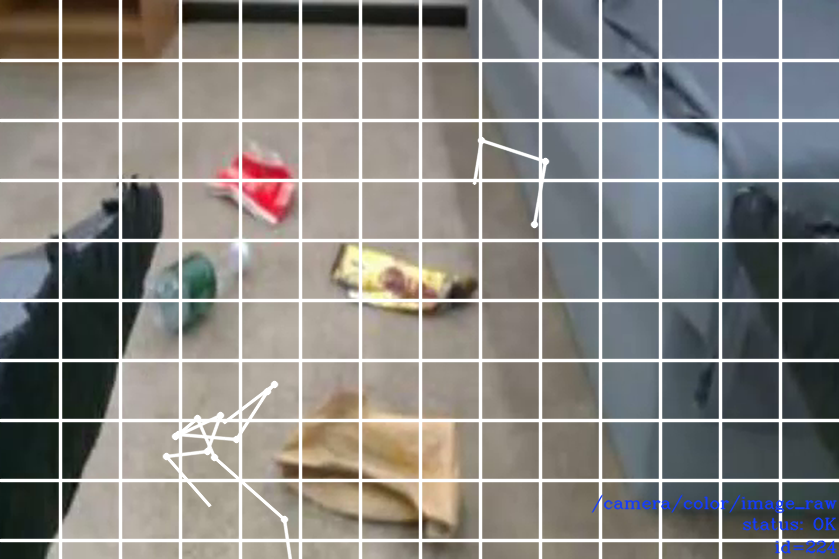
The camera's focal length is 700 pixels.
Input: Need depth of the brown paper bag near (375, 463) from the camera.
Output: 0.679 m
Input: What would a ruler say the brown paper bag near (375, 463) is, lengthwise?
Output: 0.176 m
